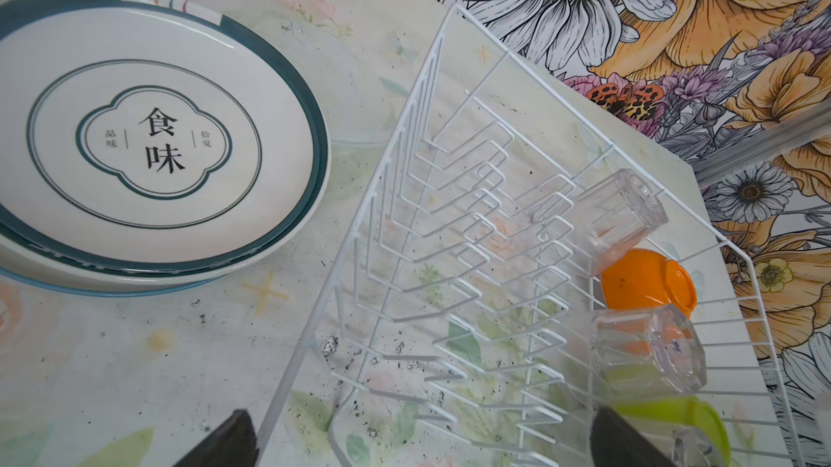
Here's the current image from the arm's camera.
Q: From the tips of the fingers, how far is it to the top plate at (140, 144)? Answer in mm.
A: The gap is 238 millimetres.
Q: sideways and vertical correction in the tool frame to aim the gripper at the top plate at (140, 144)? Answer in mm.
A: Shift 175 millimetres left and 40 millimetres up.
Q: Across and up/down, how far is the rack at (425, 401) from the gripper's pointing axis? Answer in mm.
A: Go 2 millimetres right and 141 millimetres down.
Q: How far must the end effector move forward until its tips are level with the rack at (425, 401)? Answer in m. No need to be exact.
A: About 0.12 metres along the axis.
